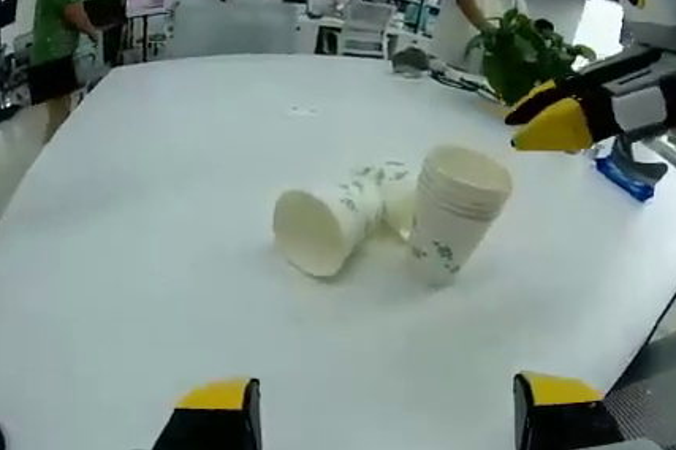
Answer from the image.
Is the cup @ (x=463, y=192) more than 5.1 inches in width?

no

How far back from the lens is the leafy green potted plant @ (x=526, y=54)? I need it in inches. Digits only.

26

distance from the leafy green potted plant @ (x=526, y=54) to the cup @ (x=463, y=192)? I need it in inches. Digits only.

25

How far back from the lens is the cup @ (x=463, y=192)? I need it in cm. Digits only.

24

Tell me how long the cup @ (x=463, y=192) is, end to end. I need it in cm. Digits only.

12

